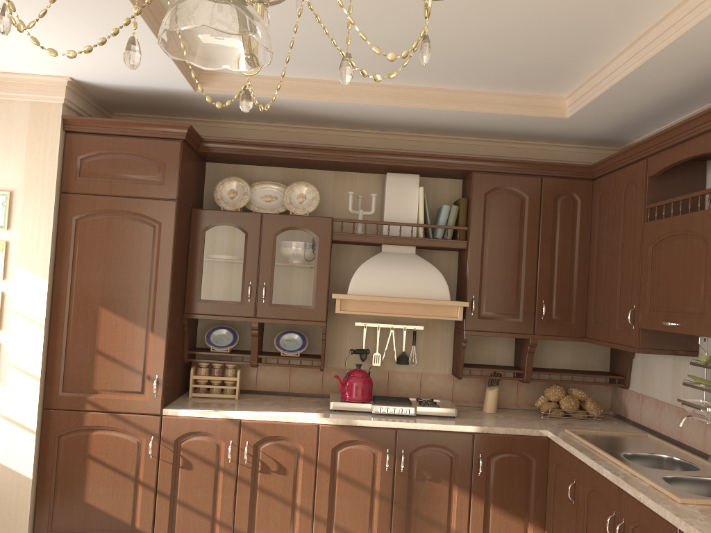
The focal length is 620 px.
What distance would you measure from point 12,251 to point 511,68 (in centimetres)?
264

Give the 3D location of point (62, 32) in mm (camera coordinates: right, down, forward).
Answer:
(-1213, -971, 2552)

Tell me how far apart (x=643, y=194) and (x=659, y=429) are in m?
1.26

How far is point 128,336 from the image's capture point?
125 inches

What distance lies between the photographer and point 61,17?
2.41 metres

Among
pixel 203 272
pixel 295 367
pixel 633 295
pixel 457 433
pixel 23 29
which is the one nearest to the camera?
pixel 23 29

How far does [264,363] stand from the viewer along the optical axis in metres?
3.57

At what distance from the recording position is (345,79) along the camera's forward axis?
25.8 inches

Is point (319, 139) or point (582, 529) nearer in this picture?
point (582, 529)

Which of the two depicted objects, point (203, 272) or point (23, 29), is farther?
point (203, 272)

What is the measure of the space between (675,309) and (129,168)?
271 cm

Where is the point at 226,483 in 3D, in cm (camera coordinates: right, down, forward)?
(-66, 111, 316)

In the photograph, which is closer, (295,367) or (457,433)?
(457,433)

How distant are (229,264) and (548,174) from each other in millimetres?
1908

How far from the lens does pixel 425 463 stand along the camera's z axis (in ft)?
10.5

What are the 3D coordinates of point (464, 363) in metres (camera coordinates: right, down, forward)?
(0.68, 0.60, 3.82)

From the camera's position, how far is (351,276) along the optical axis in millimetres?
3823

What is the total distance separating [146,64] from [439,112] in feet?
4.97

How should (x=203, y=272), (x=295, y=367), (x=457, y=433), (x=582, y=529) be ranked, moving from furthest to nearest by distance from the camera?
(x=295, y=367), (x=203, y=272), (x=457, y=433), (x=582, y=529)

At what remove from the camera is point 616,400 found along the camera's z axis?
3.75 meters

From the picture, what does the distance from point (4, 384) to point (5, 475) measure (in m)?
0.45

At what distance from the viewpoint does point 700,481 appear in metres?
2.50

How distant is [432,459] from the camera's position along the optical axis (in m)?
3.21
